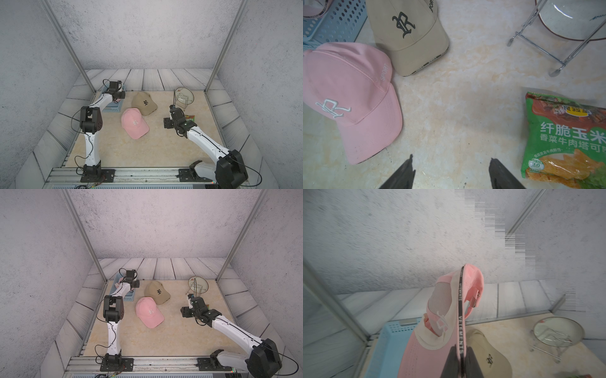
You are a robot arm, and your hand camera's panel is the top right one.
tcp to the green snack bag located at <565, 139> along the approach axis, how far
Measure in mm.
54 mm.
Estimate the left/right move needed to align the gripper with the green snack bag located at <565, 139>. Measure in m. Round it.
Roughly 0.16 m to the right.
